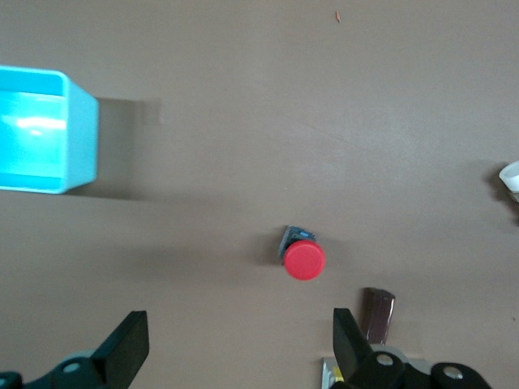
[INFO] jaw tip to the red button at pixel (305, 258) distance (m): 0.152
